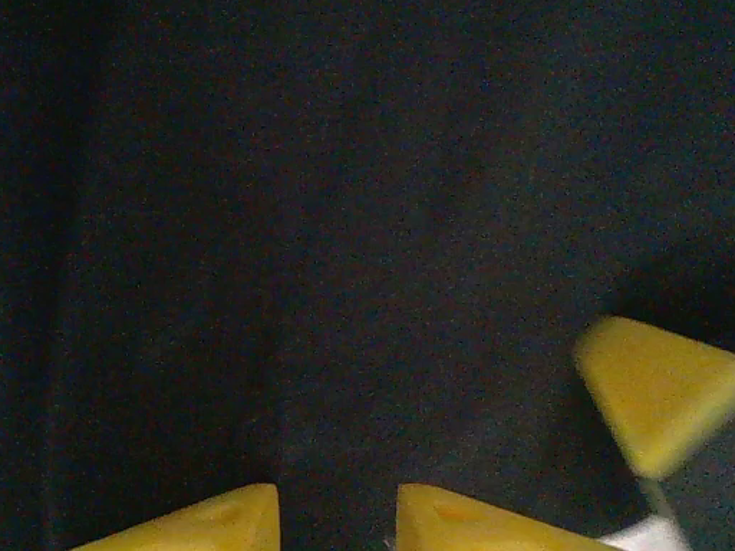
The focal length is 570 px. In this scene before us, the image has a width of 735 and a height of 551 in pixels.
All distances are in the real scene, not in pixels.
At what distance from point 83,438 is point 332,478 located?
0.053 meters

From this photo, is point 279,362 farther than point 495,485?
No

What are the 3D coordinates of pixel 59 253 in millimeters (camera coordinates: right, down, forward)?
(-45, -3, 79)

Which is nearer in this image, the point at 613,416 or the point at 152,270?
the point at 152,270

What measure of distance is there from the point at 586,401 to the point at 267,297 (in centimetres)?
10.1

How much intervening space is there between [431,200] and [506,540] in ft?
0.199

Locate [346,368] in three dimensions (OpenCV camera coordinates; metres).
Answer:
(-0.004, 0.019, 0.112)

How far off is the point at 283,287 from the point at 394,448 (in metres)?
0.051

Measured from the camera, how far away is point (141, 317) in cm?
8.8

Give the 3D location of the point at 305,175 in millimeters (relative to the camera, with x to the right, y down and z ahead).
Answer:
(-10, -16, 93)

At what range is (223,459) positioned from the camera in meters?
0.105

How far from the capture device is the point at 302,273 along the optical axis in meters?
0.100

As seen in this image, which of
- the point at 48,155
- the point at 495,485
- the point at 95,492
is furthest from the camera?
the point at 495,485

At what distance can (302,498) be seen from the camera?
11.9 cm

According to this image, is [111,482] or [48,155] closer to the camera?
[48,155]

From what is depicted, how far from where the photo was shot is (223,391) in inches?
3.94

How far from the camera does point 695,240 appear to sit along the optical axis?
150 mm

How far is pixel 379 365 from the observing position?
0.116 metres

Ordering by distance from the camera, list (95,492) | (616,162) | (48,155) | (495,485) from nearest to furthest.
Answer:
(48,155)
(95,492)
(616,162)
(495,485)

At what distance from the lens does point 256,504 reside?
0.256ft

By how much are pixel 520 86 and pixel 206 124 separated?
59 mm

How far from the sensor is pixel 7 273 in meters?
0.076
